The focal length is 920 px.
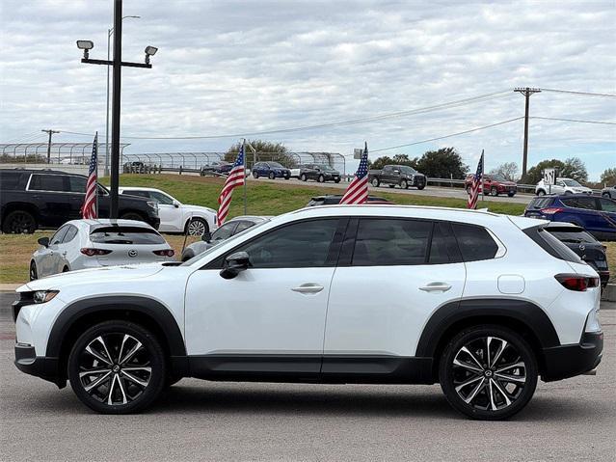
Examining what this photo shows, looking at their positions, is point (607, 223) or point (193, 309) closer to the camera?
point (193, 309)

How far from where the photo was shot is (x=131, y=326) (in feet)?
23.5

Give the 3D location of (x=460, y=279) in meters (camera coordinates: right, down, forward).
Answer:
(1.19, 0.38, 7.16)

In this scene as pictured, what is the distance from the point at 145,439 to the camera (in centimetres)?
645

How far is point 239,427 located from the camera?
687 cm

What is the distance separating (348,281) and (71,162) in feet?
230

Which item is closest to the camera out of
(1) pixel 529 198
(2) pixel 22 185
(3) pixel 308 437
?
(3) pixel 308 437

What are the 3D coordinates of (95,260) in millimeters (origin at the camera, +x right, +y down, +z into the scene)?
(-3438, 484, 14892)

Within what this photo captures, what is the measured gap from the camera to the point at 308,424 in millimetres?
6992

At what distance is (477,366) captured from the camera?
23.2 feet

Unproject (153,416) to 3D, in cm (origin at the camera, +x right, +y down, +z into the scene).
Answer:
(-121, 145, 721)

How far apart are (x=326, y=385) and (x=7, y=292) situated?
11579 mm

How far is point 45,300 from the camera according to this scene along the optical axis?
7.38 metres

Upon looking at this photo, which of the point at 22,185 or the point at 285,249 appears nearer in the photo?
the point at 285,249

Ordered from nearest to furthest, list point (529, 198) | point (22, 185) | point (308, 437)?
point (308, 437), point (22, 185), point (529, 198)

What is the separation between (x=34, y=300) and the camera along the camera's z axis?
7.48m

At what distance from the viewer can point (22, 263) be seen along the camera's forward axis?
24.0m

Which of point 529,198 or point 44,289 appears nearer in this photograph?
point 44,289

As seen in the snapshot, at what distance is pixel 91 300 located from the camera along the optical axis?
7.22 m

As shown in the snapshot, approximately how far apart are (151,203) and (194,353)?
21.2 metres

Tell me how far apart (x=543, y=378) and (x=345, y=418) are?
158 centimetres

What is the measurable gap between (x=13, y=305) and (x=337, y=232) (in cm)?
280

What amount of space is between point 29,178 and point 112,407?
21765 mm
